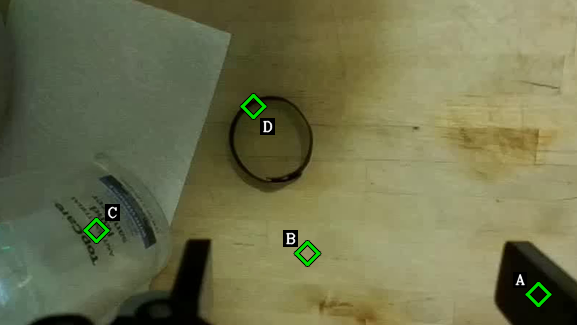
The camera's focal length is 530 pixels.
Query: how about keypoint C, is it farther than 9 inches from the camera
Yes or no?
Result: Yes.
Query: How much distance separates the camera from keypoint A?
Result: Approx. 5.5 inches.
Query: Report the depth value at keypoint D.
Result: Approx. 15.0 inches.
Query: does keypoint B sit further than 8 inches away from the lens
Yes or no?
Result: Yes.
